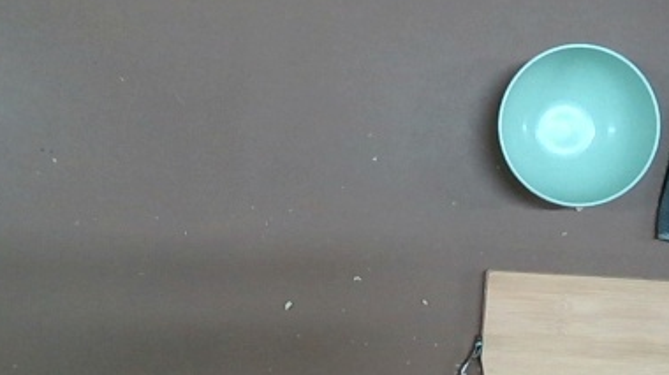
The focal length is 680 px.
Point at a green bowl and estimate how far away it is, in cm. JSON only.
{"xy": [580, 111], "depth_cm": 59.4}
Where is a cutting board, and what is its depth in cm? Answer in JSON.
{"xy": [599, 349], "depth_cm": 60.2}
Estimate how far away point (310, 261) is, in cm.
60.9
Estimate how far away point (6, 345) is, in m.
0.610
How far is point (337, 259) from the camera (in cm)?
60.9
